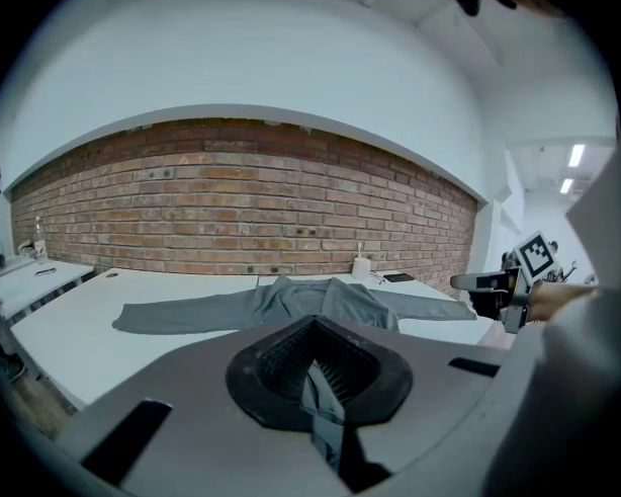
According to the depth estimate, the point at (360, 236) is 76.8 cm from the camera.
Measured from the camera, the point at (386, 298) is 55.0 cm away.
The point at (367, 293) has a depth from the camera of 54.2 cm.
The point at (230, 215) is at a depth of 58.0 cm.
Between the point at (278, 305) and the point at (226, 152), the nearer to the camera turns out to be the point at (278, 305).
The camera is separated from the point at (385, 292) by 59.4 cm.
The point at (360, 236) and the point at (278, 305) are 53.8 cm apart.
